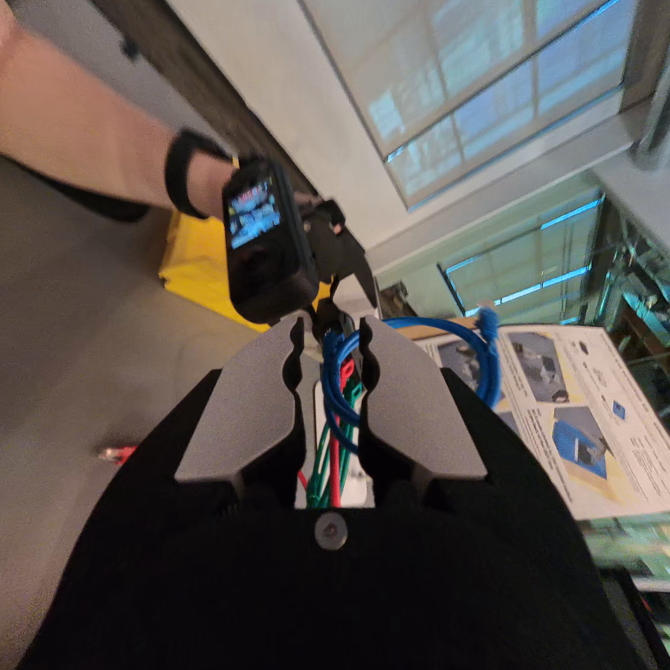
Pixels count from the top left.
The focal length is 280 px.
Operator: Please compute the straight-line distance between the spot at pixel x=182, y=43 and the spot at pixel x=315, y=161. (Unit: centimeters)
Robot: That's roughly 125.4 cm.
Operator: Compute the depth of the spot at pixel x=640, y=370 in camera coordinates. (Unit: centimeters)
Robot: Roughly 491.8 cm.
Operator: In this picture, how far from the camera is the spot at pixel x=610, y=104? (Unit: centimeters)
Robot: Maybe 256.9 cm.
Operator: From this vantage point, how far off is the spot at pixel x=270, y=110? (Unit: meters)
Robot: Around 2.415 m.
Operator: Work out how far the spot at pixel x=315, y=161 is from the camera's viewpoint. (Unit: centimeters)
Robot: Its depth is about 281.4 cm.
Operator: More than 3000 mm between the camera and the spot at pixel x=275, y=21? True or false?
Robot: false
